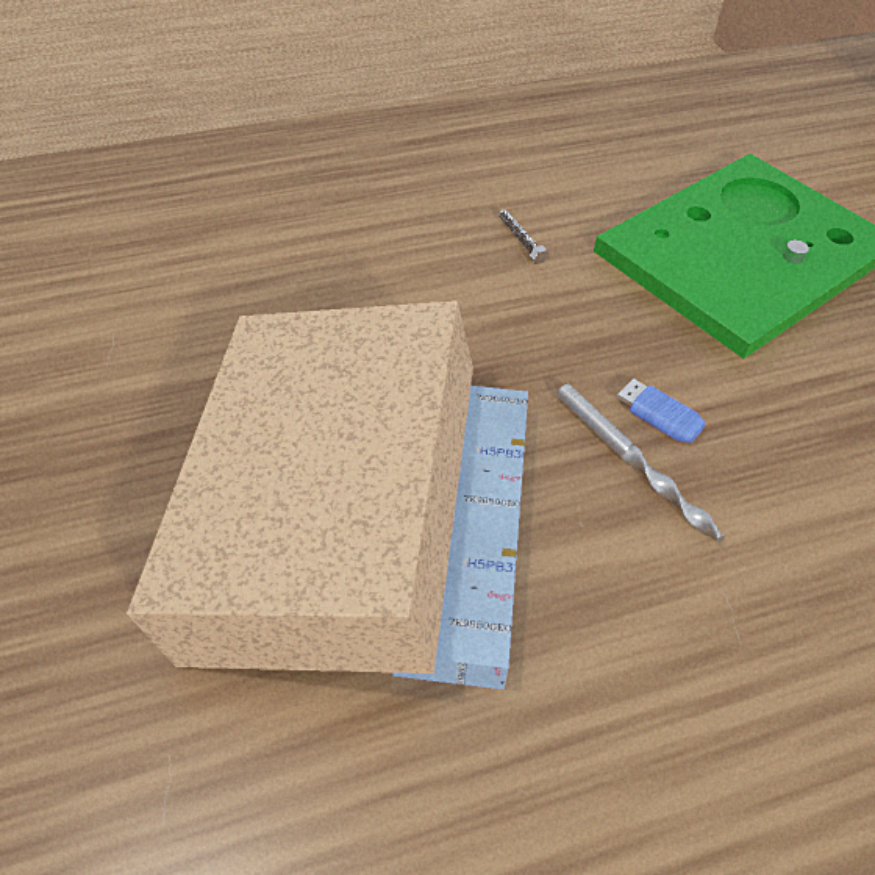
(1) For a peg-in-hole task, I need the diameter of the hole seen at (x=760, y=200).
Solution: roughly 4.7cm
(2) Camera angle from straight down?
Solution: roughly 39 degrees
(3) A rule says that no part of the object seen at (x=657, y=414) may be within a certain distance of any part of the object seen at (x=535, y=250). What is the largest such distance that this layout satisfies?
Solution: roughly 10.2cm
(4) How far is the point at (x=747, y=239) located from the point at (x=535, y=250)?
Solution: roughly 12.2cm
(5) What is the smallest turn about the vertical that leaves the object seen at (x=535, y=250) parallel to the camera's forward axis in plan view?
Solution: roughly 28 degrees
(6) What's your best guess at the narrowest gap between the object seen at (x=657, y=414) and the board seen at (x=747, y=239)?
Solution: roughly 5.4cm
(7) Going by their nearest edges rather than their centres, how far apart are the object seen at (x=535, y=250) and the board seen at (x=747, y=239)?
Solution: roughly 2.8cm
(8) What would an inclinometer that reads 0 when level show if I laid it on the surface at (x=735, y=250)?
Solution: roughly 0 degrees
